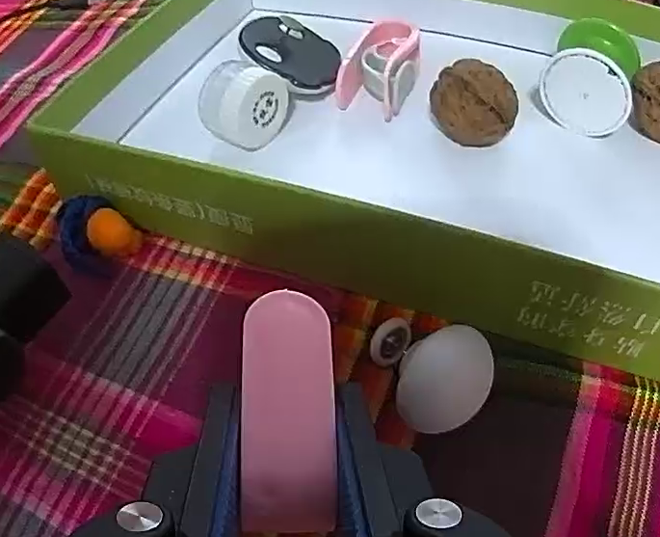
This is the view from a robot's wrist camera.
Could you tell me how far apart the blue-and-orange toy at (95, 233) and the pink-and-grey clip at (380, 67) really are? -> 4.7 inches
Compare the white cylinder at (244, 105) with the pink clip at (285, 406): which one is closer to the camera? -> The pink clip
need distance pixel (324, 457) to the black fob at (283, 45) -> 6.2 inches
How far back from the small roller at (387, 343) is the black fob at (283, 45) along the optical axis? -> 2.6 inches
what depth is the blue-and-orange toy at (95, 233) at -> 6.3 inches
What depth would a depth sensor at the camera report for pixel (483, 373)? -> 4.8 inches
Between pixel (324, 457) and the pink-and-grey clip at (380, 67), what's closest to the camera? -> Pixel (324, 457)
